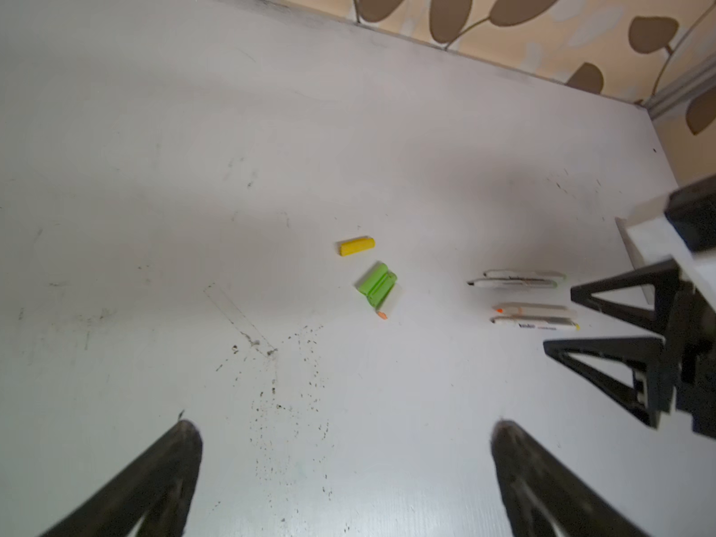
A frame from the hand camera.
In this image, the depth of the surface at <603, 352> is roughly 22.2cm.
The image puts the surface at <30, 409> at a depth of 21.4cm.
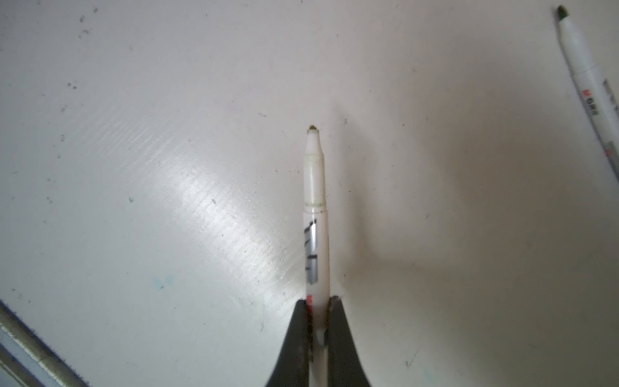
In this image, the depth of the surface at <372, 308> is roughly 13.5cm.
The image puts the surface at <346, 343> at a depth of 6.8cm.
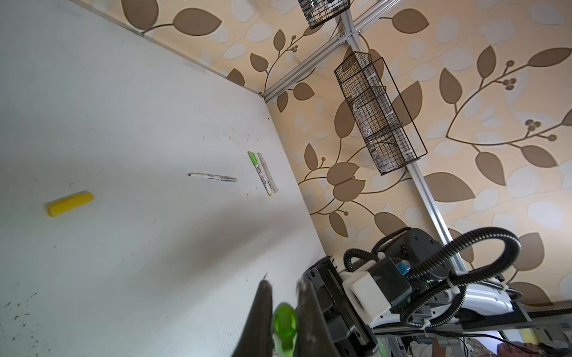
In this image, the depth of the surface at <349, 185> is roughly 81.1cm.
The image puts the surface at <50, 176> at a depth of 24.1cm.
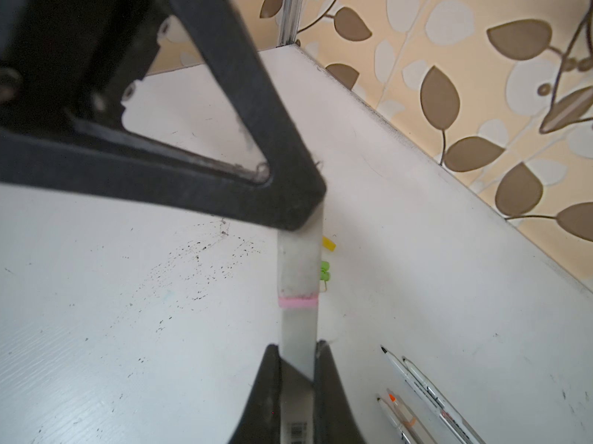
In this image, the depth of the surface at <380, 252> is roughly 38.2cm.
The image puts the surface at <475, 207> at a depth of 48.5cm.
